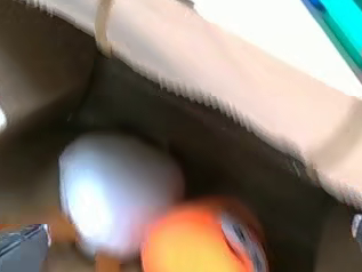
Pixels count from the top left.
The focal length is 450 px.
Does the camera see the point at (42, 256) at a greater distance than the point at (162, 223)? no
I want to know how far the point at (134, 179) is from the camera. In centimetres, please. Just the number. 22.1
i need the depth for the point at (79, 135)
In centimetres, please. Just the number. 24.8
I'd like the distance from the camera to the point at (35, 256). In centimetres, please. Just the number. 9.2
